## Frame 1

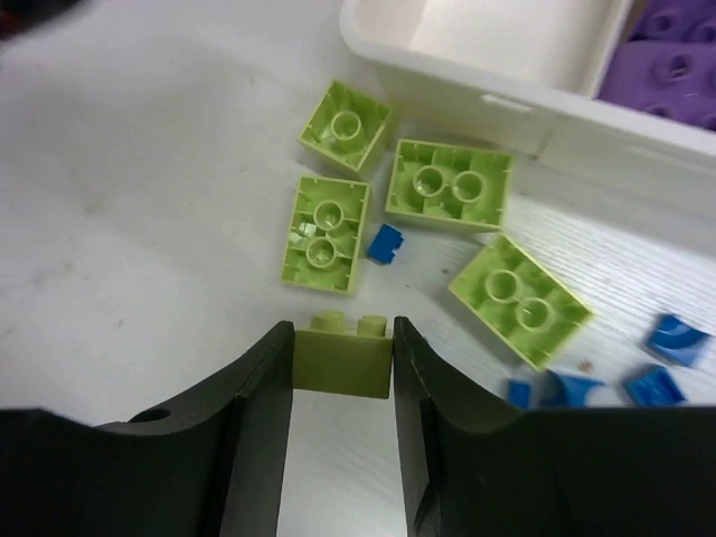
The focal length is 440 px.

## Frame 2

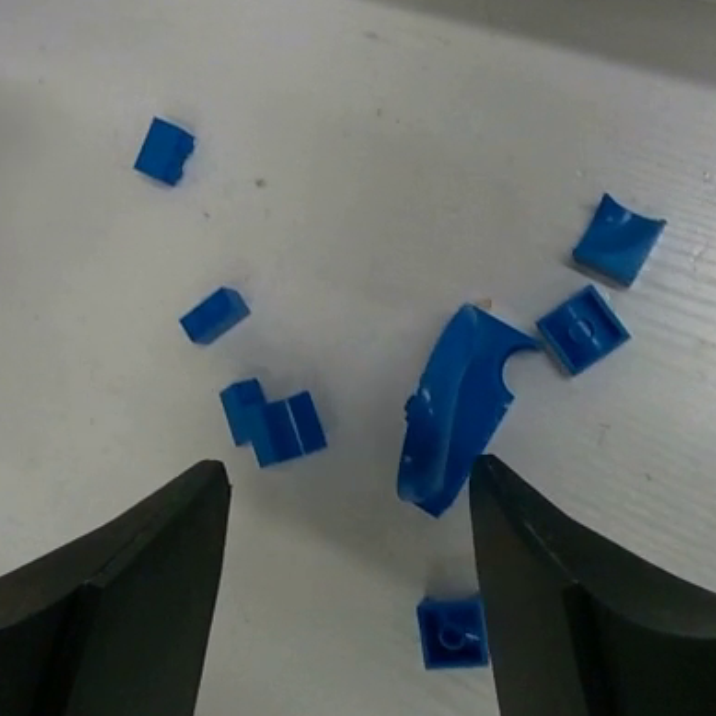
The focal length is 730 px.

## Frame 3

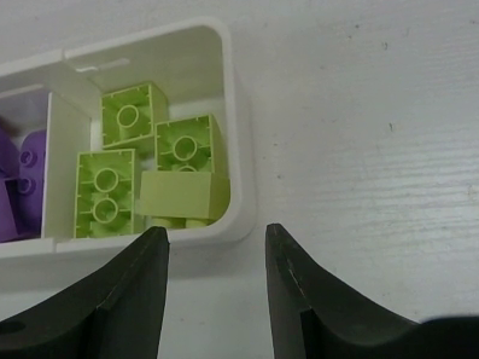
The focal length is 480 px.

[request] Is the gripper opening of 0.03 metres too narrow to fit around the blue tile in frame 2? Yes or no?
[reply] No.
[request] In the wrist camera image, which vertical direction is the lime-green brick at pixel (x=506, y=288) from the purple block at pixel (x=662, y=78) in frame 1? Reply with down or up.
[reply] down
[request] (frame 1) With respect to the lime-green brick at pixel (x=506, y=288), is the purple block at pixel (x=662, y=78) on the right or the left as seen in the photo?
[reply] right
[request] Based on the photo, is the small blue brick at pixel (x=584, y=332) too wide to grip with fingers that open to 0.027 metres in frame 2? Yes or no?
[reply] No.
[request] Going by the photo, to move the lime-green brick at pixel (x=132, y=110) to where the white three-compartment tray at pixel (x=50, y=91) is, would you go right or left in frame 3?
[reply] left
